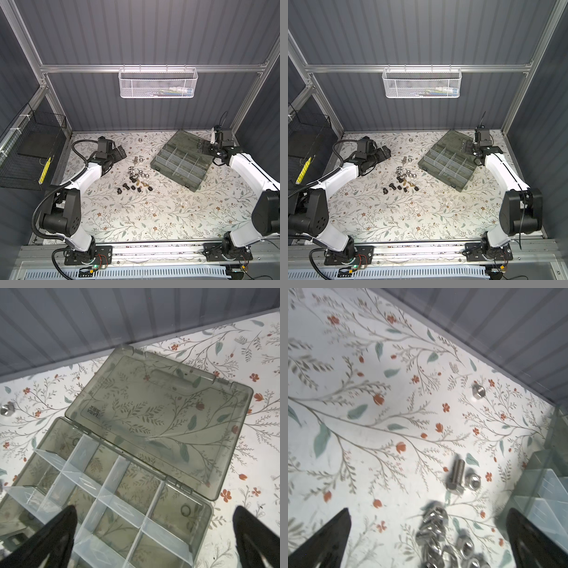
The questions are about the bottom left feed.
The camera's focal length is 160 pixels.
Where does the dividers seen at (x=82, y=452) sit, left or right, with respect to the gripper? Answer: left
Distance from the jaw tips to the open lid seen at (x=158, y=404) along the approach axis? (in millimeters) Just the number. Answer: 241
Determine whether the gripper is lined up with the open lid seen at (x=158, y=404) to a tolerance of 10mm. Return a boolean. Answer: False
